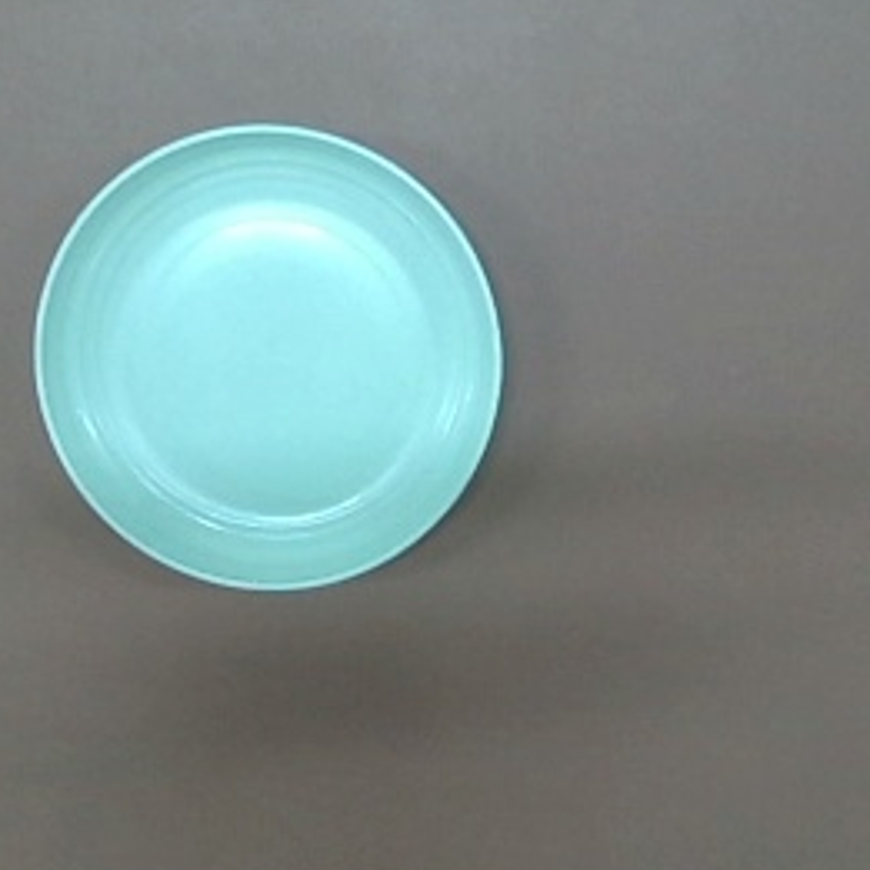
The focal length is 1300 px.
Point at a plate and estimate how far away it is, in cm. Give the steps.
Position in the image: (268, 325)
Edges: (229, 127), (306, 584)
Size in pixels = √((306 − 229)² + (584 − 127)²) = 463 px
Real size ≈ 19.7 cm
Depth = focal length × real size / size in pixels = 1300 × 19.7 / 463 = 55.3 cm
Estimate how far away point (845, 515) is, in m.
0.584
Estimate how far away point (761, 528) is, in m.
0.585
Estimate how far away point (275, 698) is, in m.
0.602
